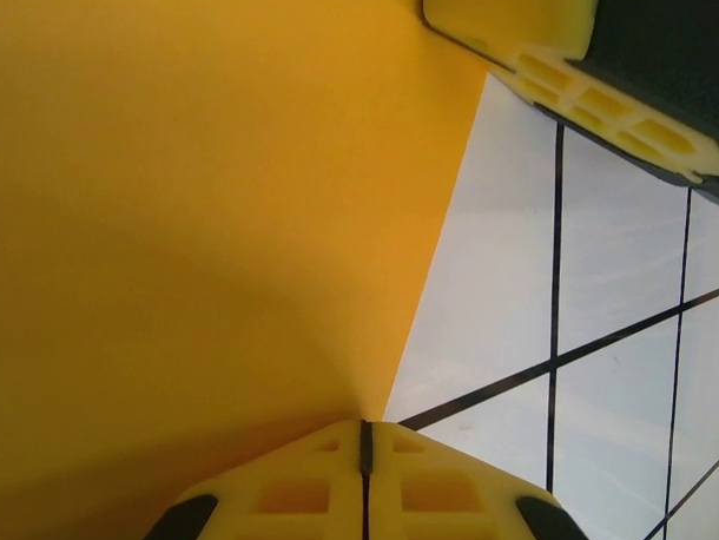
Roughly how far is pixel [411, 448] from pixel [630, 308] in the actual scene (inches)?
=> Around 5.0 inches.
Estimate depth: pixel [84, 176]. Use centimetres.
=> That's 6.2 centimetres.
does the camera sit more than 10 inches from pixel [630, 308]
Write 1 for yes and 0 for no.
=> 0
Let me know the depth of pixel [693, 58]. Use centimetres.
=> I'd estimate 6.2 centimetres.
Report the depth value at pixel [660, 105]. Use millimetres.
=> Estimated at 67 millimetres.
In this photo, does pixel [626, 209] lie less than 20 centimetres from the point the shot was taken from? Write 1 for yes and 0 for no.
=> 1
